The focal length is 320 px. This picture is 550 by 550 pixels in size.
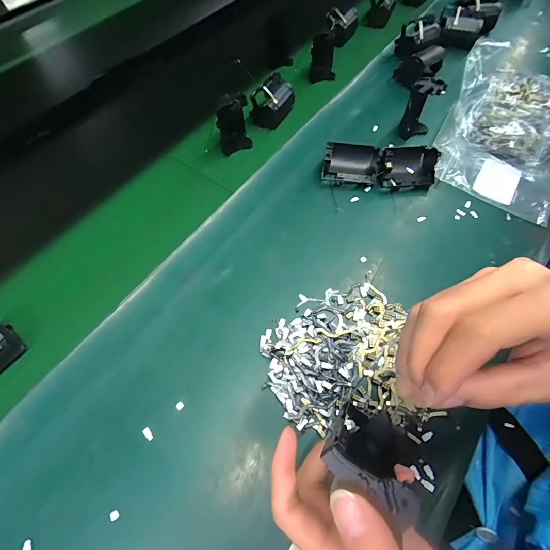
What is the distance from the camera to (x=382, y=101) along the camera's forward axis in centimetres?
50.3

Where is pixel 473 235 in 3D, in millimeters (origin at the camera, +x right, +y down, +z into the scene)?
(249, -50, 405)

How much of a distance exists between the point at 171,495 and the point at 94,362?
0.454 feet

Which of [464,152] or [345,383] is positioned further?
[464,152]

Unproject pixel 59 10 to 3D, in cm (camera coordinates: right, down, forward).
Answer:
(-48.6, -59.6, 72.7)

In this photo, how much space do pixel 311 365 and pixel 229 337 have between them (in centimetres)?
8.8

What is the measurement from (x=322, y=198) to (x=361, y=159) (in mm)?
84

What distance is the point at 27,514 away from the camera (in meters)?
0.26

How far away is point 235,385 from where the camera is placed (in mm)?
316

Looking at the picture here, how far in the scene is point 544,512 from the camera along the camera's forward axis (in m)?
0.30

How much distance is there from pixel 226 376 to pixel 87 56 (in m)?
0.92

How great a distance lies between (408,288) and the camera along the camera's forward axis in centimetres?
36.3

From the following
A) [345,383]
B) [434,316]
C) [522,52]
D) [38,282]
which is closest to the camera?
[434,316]

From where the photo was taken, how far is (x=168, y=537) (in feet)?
0.85

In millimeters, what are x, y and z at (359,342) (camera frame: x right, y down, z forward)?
(88, 70, 334)

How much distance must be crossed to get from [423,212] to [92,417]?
0.43 m

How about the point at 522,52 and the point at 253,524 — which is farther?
the point at 522,52

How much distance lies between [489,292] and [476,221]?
0.972 feet

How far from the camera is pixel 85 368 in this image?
30.7 centimetres

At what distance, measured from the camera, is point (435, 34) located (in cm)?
55.1

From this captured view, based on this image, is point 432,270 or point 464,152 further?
point 464,152

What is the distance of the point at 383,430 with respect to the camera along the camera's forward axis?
0.686 ft

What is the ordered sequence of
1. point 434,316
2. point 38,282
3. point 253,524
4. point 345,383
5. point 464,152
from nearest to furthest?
1. point 434,316
2. point 253,524
3. point 345,383
4. point 464,152
5. point 38,282
